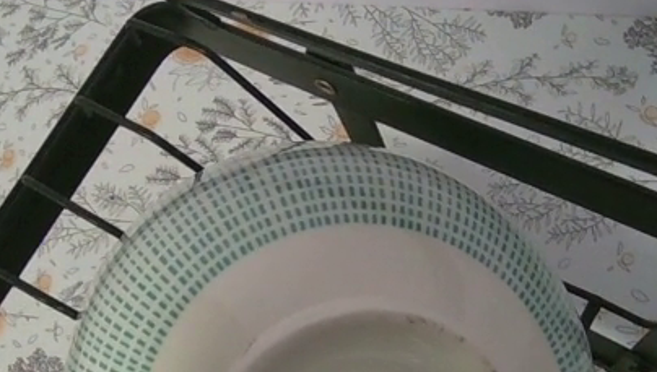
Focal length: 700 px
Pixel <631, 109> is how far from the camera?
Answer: It's about 0.388 meters away.
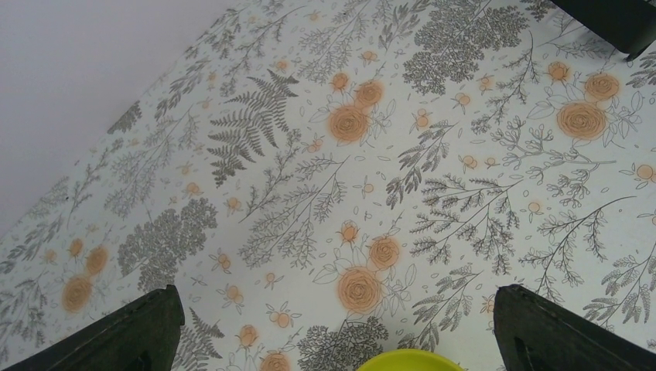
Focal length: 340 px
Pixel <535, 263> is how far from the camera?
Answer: It's about 0.280 meters away.
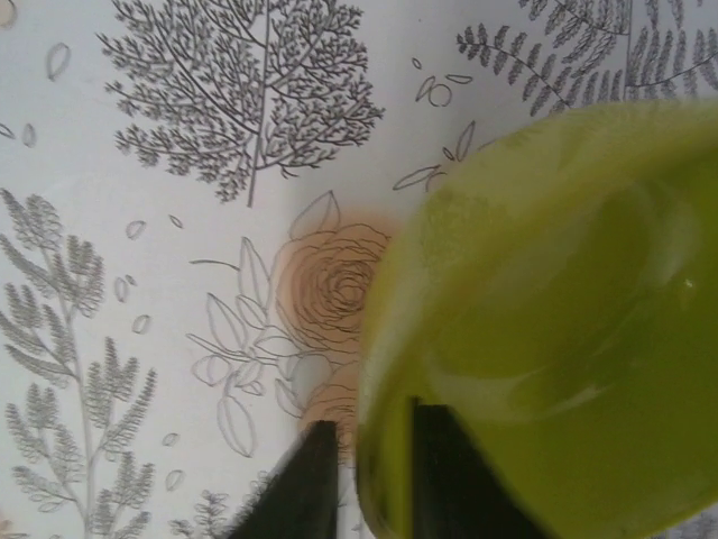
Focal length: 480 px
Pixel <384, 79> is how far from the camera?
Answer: It's about 0.121 meters away.
